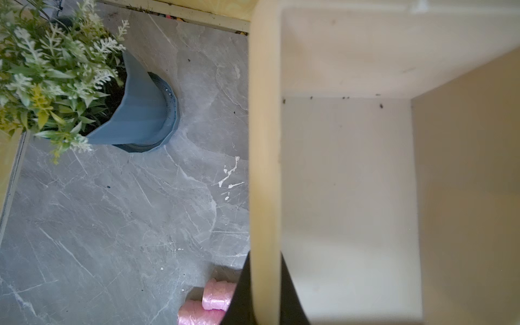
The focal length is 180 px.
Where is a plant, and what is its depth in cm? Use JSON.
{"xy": [60, 61], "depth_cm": 15.8}
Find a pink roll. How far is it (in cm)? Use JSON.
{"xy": [219, 291], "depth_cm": 28.6}
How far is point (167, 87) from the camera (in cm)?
31.5
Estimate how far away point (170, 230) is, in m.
0.32
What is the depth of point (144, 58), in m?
0.33
